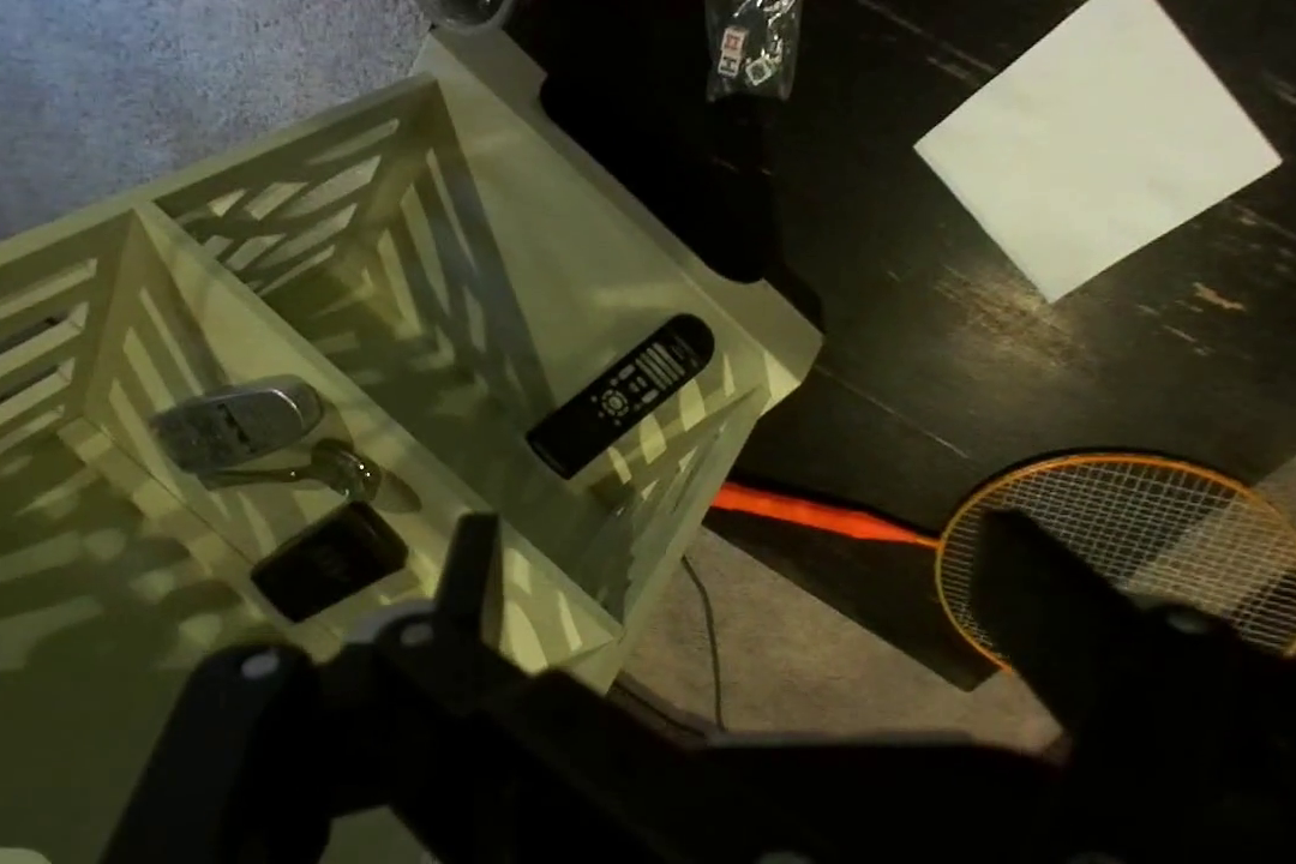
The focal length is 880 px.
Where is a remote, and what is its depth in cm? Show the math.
Location: (625, 393)
Edges: (606, 371), (643, 418)
Size in the image = √((643 - 606)² + (418 - 371)²) = 60 px
True size ≈ 5.4 cm
Distance from the camera = focal length × true size / size in the image = 880 × 5.4 / 60 = 79.2 cm
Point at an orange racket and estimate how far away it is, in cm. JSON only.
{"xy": [1134, 517], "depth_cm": 78.3}
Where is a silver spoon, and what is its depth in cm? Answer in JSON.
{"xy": [343, 471], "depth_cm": 53.0}
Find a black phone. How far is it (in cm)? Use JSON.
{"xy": [330, 559], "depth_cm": 57.4}
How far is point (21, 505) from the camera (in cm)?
60.6
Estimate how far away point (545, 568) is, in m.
0.519
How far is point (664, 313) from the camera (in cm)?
74.8
